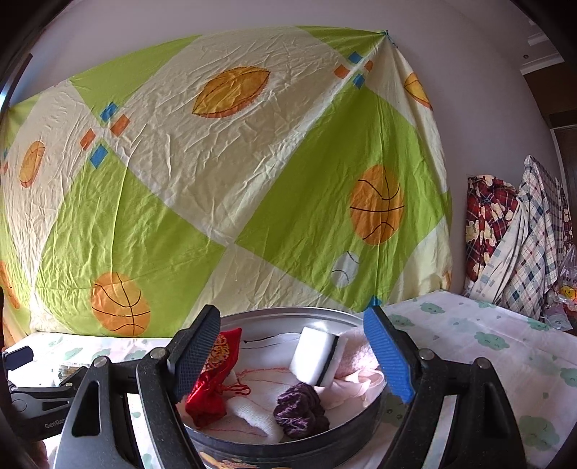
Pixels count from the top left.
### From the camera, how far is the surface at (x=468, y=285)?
The surface at (x=468, y=285) is at a depth of 49.6 cm.

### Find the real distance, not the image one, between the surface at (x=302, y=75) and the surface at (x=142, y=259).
The distance of the surface at (x=302, y=75) from the surface at (x=142, y=259) is about 47.1 cm.

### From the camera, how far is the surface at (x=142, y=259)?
The surface at (x=142, y=259) is at a depth of 32.5 cm.

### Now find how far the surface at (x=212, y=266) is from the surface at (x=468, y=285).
From the surface at (x=468, y=285) to the surface at (x=212, y=266) it is 68.4 cm.

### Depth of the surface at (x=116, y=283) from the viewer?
Measured from the camera, the surface at (x=116, y=283) is 31.6 cm away.

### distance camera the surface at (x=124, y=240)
The estimated depth of the surface at (x=124, y=240) from the camera is 31.0 cm.

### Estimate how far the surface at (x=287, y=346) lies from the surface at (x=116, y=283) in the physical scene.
A string stretched from the surface at (x=116, y=283) to the surface at (x=287, y=346) would measure 33.6 cm.

